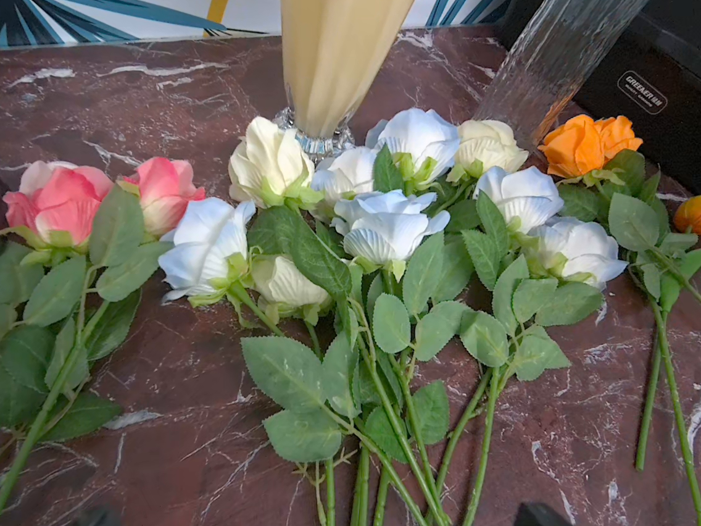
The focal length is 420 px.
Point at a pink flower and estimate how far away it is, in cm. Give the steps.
Pixel: (163, 181)
Endpoints: (140, 205), (192, 177)
Size in the image = √((192 - 140)² + (205 - 177)²) = 59 px
Physical size ≈ 4.6 cm
Depth = focal length × physical size / size in the image = 420 × 4.6 / 59 = 32.7 cm
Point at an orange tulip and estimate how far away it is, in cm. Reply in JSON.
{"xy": [697, 212], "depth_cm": 46.6}
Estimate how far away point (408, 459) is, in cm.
27.0
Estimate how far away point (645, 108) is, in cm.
51.6
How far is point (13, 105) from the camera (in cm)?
37.1
